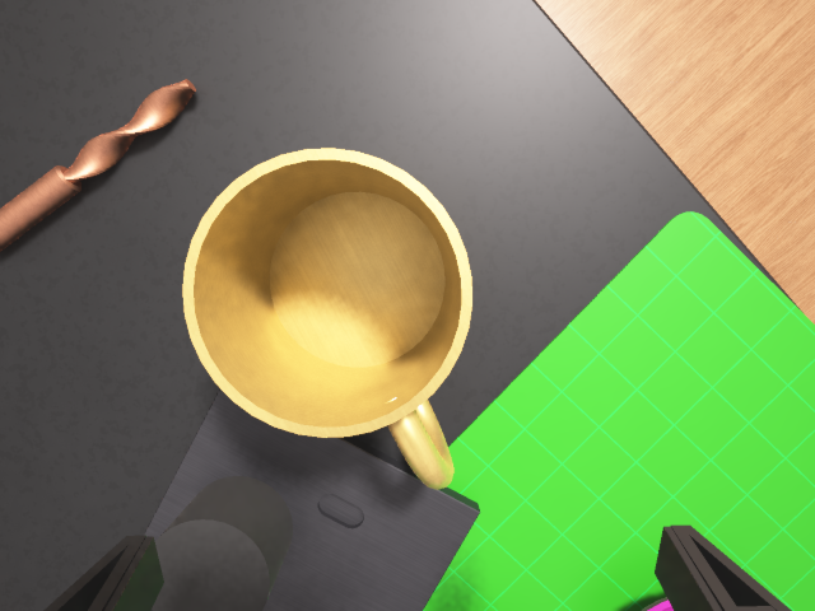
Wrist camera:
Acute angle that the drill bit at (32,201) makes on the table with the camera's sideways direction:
35°
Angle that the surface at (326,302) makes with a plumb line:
90°
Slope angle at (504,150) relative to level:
0°
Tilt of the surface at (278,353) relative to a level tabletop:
90°
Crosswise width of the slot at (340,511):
0.4 inches
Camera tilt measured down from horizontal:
84°
